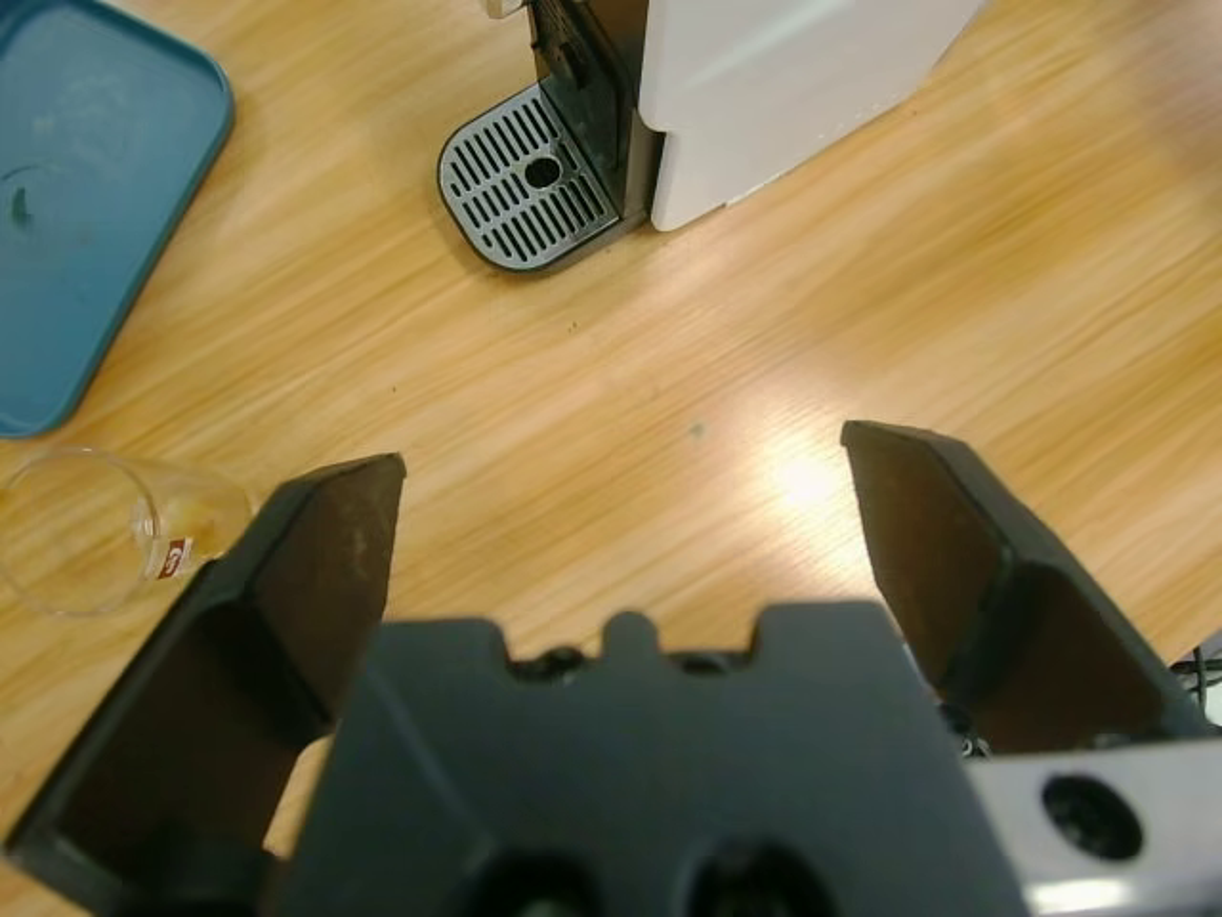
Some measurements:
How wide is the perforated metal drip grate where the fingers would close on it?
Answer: ~7.3 cm.
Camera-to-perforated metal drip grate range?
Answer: ~29.8 cm.
